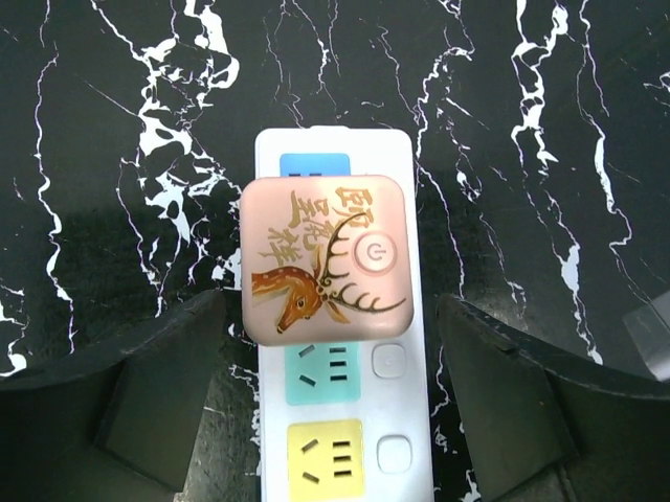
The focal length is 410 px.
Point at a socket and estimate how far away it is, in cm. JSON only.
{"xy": [325, 449], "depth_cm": 18.1}
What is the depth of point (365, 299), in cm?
13.2
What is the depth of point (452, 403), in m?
0.096
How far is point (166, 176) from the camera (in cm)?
22.0
